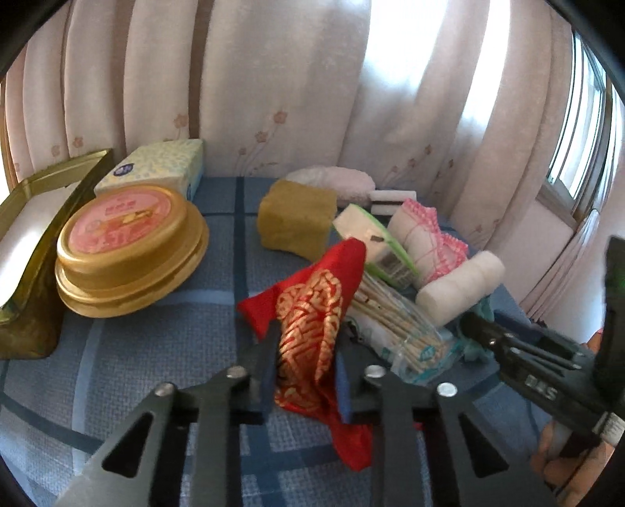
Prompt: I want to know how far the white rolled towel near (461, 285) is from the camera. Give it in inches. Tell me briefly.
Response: 5.5in.

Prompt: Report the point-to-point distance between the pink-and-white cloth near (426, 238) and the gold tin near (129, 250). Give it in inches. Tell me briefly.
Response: Looks like 8.5in.

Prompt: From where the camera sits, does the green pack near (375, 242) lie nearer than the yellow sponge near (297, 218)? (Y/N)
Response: Y.

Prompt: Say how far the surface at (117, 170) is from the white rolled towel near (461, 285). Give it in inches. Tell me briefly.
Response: About 12.3in.

